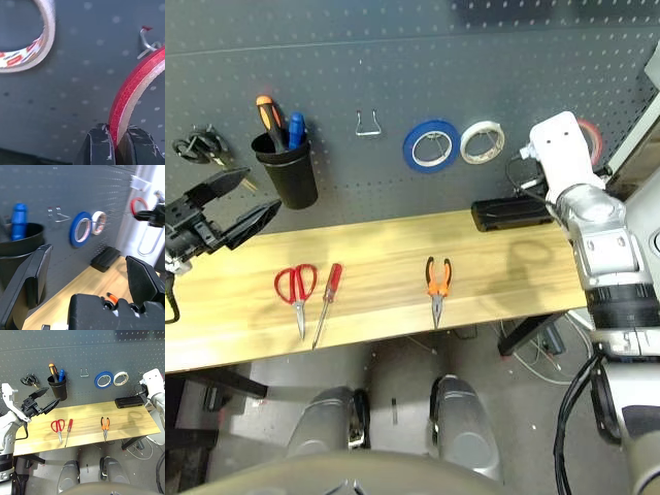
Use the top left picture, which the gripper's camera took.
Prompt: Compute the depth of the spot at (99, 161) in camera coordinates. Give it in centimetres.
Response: The camera is 9.5 cm from the spot at (99, 161).

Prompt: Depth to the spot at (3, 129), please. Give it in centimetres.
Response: It's about 32.5 cm away.

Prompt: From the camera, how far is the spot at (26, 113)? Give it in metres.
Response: About 0.303 m.

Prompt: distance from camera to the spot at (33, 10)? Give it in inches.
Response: Estimated at 8.2 in.

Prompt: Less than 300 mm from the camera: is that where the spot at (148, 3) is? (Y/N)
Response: Y

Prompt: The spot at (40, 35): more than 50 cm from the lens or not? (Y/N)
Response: N

